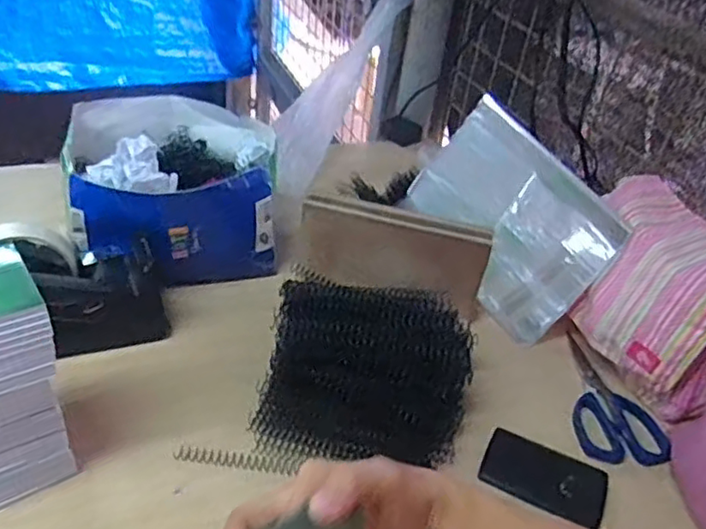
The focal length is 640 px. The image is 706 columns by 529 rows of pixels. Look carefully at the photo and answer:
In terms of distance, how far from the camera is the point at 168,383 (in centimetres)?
60.2

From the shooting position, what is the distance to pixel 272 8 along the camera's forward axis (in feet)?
6.694

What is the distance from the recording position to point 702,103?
693mm

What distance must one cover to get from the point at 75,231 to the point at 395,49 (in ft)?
2.221

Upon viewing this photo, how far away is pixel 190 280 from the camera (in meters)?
0.693

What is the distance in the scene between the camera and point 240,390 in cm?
60.7

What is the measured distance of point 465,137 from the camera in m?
0.828

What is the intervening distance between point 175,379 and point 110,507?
0.151 meters

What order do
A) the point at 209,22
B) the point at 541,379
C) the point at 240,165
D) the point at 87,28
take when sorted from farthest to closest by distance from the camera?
the point at 209,22
the point at 87,28
the point at 240,165
the point at 541,379

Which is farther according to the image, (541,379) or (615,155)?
(615,155)

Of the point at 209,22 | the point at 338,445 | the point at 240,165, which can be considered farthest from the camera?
the point at 209,22

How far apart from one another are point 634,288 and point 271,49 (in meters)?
1.716

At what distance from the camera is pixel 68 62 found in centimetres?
183.9

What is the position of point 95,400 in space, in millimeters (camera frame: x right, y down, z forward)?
(-232, 123, 565)

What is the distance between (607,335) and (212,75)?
5.820ft

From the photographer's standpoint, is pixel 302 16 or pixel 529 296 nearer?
pixel 529 296

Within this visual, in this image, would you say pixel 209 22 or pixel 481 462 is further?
pixel 209 22

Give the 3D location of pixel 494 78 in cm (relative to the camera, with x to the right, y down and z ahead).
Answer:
(22.2, -29.2, 104.0)

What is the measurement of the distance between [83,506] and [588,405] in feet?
1.553

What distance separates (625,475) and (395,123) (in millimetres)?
718

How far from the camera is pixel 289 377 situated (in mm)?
570

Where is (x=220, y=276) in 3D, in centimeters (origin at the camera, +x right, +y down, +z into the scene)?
(-14.9, 1.4, 71.5)

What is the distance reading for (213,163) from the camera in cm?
78.7
